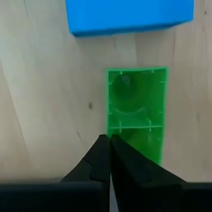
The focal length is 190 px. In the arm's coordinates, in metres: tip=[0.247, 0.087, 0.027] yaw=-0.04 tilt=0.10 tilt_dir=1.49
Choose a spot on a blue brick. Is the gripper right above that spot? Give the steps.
Blue brick: at (129, 15)
Spot straight below the gripper: (102, 121)
Gap right in the picture ≈ 0.009 m
Gap up in the picture ≈ 0.066 m
Picture right, in the arm's axes = (cos(yaw), sin(yaw)) = (cos(-0.04), sin(-0.04)) = (0.999, -0.040)
Picture up, in the arm's axes = (-sin(yaw), cos(yaw)) = (0.040, 0.999)
Move = gap right × picture right + gap up × picture up = 0.009 × (0.999, -0.040) + 0.066 × (0.040, 0.999) = (0.012, 0.066) m
Goal = tip + move = (0.247, 0.087) + (0.012, 0.066) = (0.259, 0.153) m
Distance to move = √(0.012² + 0.066²) = 0.067 m
Lined up (within 0.02 m)? 0.067 ≥ 0.02, so no
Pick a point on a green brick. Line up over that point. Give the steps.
Green brick: at (138, 106)
Spot straight below the gripper: (102, 121)
Gap right in the picture ≈ 0.019 m
Gap up in the picture ≈ 0.018 m
Picture right, in the arm's axes = (cos(yaw), sin(yaw)) = (cos(-0.04), sin(-0.04)) = (0.999, -0.040)
Picture up, in the arm's axes = (-sin(yaw), cos(yaw)) = (0.040, 0.999)
Move = gap right × picture right + gap up × picture up = 0.019 × (0.999, -0.040) + 0.018 × (0.040, 0.999) = (0.020, 0.017) m
Goal = tip + move = (0.247, 0.087) + (0.020, 0.017) = (0.267, 0.104) m
Distance to move = √(0.020² + 0.017²) = 0.026 m
Lined up before the move (within 0.02 m)? 0.026 ≥ 0.02, so no
